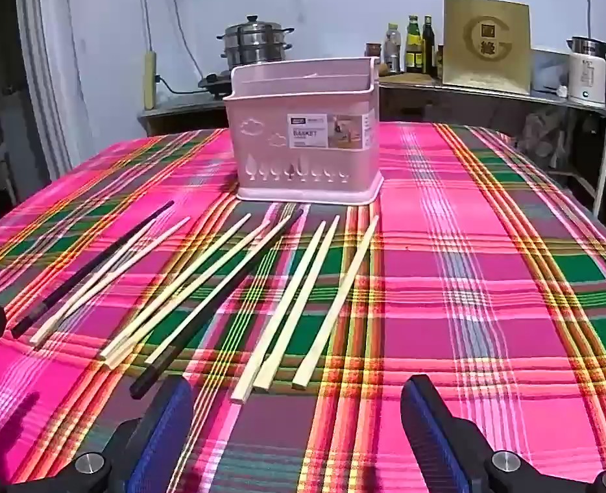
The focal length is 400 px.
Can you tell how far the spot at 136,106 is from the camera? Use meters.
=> 1.397 m.
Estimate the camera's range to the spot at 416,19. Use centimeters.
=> 141.7 cm.
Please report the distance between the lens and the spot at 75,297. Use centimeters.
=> 27.9 cm.
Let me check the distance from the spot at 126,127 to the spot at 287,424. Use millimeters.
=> 1474 mm.
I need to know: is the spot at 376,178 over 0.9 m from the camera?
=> No.
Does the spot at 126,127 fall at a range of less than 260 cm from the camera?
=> Yes.
